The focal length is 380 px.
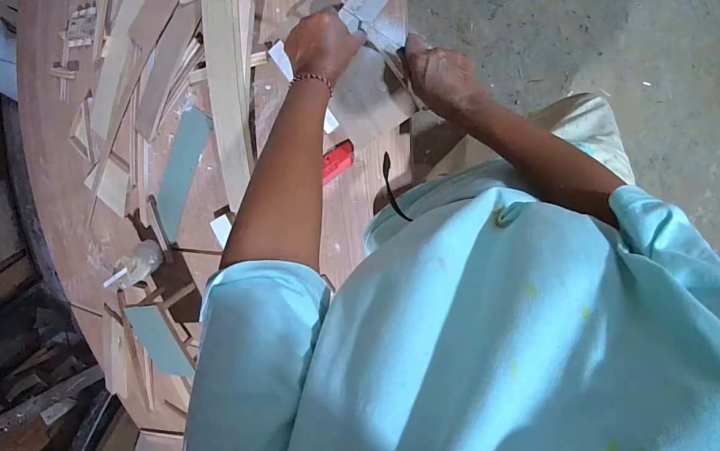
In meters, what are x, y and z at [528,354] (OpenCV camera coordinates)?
(0.081, 0.064, 0.164)

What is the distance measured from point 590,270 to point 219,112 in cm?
50.8

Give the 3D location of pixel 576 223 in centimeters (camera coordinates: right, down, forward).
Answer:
(14.2, -0.2, 21.9)

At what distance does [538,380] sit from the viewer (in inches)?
6.27

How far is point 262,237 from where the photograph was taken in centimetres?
25.1

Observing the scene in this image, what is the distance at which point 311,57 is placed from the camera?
36.2 centimetres

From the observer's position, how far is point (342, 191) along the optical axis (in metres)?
0.552

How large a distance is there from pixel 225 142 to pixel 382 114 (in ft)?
0.817

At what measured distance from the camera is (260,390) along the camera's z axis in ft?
0.572

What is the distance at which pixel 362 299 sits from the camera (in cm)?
22.6

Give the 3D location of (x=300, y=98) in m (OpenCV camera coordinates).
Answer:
(-0.057, -0.117, 0.332)

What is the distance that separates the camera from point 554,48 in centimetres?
97.9

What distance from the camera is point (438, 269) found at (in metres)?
0.220

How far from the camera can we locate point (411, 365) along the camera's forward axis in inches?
7.21

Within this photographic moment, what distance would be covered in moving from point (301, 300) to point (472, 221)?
5.08 inches

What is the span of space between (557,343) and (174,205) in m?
0.689

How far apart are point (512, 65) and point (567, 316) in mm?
1092

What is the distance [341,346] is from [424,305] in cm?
5.2
